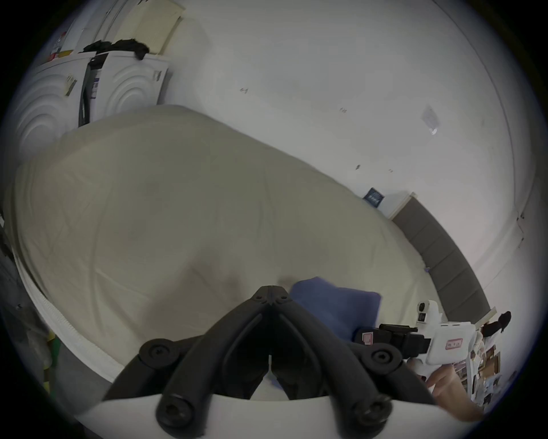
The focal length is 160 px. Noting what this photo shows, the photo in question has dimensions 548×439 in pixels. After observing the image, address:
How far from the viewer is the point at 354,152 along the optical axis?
103.1 centimetres

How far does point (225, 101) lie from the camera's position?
889 mm

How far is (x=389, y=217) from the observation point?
1.269 metres

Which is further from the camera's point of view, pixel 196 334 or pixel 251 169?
pixel 251 169

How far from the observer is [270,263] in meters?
0.294

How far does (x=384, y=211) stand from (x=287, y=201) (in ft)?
4.134

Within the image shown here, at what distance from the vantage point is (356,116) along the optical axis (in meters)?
0.874

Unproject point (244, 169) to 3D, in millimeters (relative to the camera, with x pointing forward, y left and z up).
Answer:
(521, 100, 172)

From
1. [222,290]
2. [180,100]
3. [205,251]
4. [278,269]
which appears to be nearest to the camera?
[222,290]

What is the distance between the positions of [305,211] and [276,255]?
235 millimetres

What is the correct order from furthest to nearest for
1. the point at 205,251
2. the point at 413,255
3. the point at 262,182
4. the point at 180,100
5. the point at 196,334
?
the point at 180,100, the point at 413,255, the point at 262,182, the point at 205,251, the point at 196,334

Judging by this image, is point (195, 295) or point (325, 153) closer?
point (195, 295)

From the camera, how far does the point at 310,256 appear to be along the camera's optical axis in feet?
1.179

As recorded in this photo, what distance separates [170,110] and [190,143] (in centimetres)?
50.6

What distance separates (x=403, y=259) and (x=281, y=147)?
104.0 cm

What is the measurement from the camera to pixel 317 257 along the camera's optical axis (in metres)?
0.367

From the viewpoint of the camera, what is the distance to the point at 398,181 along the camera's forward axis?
1.105m

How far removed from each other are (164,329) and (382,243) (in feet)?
2.710

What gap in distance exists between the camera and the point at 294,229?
407 mm

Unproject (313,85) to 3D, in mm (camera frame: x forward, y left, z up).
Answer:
(787, -253, 872)

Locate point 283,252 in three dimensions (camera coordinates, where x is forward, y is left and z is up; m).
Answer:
(0.329, -0.018, -0.067)

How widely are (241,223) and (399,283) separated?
2.065 feet

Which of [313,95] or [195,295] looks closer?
[195,295]
